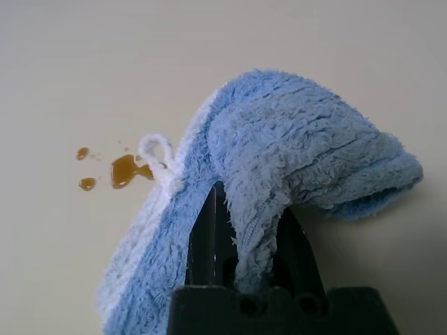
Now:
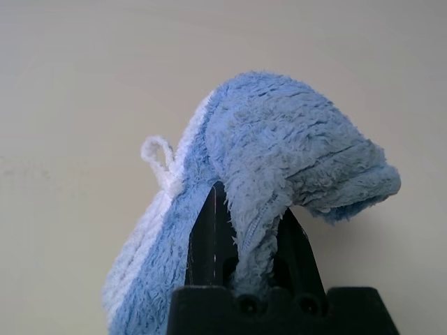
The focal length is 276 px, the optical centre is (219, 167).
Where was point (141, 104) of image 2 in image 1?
[172, 60]
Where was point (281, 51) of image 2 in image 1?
out of view
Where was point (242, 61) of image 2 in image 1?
out of view
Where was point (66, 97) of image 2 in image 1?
[86, 83]
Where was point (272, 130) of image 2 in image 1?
moved
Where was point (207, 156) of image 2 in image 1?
moved
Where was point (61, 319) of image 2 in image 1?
out of view
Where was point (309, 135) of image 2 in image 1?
moved
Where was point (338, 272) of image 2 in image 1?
out of view
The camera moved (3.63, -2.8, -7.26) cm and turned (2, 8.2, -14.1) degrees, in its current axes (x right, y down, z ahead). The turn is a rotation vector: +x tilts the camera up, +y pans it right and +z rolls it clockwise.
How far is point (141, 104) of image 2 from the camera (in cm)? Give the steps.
Match in image 1: (172, 60)
Lens distortion: small
Corrected for the turn = (172, 60) rotated by (-2, -8.2, 14.1) degrees = (159, 55)
Shift in y = 55 - 104 = -49 px
Pixels from centre = 55 - 167 = -112 px
Depth = (focal length × move down - pixels from centre × move ahead) / shift = (276 × (-2.8) - (-112) × (-7.26)) / (-49) = (-772.8 - 813.12) / (-49) = -1585.92 / (-49) = 32.4 cm
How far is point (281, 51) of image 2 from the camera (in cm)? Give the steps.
Match in image 1: out of view, so can't triangulate
Depth ≈ 35.1 cm
